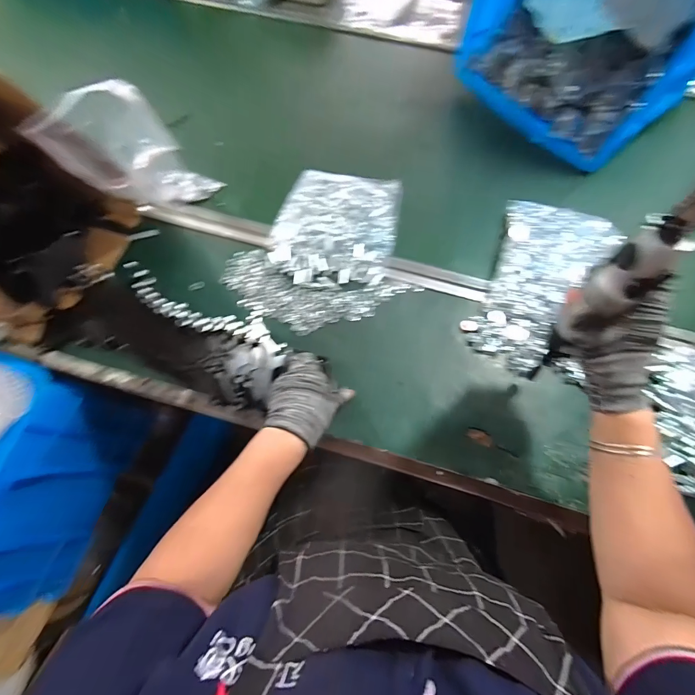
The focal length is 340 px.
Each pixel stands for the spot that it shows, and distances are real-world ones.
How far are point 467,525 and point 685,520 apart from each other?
1.031 ft

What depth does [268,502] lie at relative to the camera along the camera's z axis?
38.3 centimetres

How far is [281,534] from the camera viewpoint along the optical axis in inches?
20.65

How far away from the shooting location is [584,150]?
616 millimetres

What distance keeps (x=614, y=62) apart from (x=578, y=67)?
2.18 inches

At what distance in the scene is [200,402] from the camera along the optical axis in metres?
0.504

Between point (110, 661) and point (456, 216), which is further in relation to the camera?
point (456, 216)

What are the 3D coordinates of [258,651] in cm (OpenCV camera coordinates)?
(-5.5, 18.9, 21.5)

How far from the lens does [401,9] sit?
90.4 centimetres

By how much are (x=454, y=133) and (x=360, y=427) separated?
0.687 m

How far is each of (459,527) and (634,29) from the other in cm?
88.6

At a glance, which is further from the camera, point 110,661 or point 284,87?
point 284,87

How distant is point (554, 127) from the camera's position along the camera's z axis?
644mm

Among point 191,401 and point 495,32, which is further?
point 495,32

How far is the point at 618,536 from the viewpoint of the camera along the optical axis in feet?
0.990

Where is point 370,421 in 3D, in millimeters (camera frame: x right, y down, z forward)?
(35, 107, 490)

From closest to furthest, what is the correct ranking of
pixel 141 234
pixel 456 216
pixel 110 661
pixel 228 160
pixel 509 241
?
pixel 110 661 < pixel 509 241 < pixel 141 234 < pixel 456 216 < pixel 228 160

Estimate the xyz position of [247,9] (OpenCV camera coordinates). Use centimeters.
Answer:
(-25.2, -86.6, 88.7)

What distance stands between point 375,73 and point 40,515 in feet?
3.556

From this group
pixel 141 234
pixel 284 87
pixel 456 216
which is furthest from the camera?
pixel 284 87

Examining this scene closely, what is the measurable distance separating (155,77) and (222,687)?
4.925 ft

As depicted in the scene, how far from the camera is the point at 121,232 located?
59.7 cm

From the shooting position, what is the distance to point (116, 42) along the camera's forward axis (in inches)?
41.43
